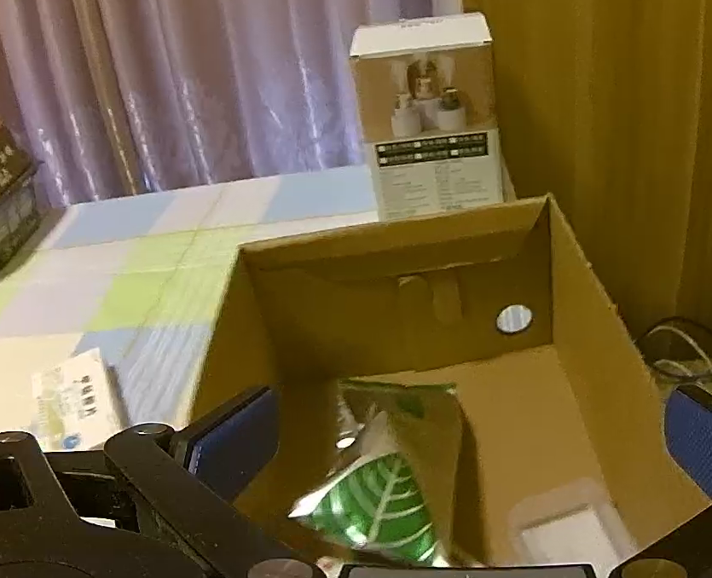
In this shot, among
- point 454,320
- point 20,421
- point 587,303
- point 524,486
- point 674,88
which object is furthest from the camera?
point 674,88

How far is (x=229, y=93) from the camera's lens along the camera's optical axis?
1604 millimetres

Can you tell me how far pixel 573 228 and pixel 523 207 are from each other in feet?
1.504

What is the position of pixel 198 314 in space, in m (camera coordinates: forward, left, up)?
(0.586, 0.148, -0.025)

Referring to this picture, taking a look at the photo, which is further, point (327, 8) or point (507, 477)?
point (327, 8)

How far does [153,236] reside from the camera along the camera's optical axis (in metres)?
0.726

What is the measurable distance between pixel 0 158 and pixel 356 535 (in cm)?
66.9

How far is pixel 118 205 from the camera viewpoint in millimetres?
815

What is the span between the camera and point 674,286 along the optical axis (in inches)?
34.28

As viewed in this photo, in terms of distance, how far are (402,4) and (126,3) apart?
2.297 feet

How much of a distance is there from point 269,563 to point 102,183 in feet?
5.849

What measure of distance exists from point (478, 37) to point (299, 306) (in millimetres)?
299

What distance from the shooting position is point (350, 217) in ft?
2.234

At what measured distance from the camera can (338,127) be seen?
1.625 metres

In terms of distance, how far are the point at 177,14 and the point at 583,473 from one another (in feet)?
4.815

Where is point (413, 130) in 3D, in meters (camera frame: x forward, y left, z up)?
(0.589, -0.053, 0.149)

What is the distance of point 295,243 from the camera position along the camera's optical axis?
0.412 metres

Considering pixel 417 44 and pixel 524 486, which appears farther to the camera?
pixel 417 44

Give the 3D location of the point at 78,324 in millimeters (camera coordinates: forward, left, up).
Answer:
(609, 284, -39)

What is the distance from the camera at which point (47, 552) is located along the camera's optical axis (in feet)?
0.199

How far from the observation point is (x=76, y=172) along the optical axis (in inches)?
65.40

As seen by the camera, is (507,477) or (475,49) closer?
(507,477)

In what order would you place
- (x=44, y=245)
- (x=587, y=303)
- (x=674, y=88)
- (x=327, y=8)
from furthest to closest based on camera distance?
(x=327, y=8) > (x=44, y=245) > (x=674, y=88) > (x=587, y=303)
